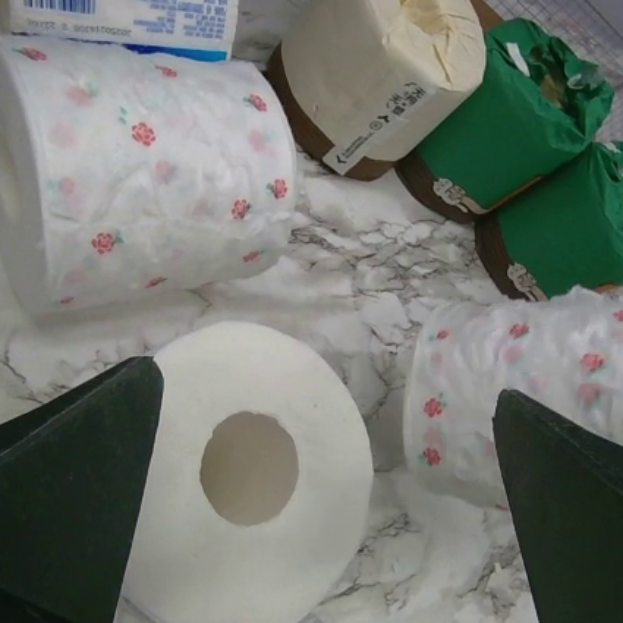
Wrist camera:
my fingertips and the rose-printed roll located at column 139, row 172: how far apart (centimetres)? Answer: 13.5 centimetres
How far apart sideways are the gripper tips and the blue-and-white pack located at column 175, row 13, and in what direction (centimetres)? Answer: left 7.7 centimetres
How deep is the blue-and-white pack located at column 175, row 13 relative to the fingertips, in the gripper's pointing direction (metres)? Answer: 0.214 metres
